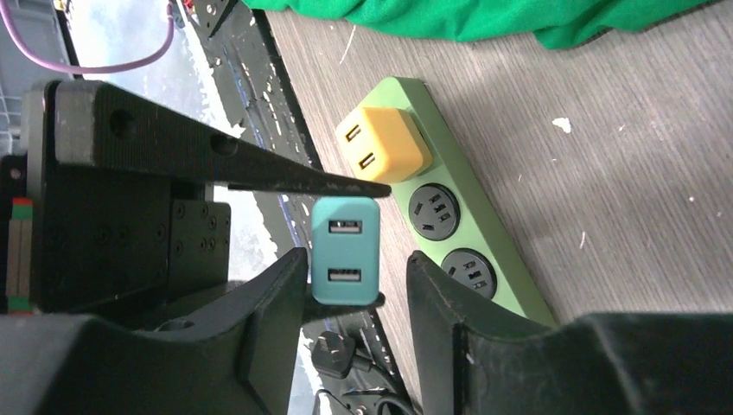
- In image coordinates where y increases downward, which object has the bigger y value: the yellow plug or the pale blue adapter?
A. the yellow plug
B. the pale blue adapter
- B
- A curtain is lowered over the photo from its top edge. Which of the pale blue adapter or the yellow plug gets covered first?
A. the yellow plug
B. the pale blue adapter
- A
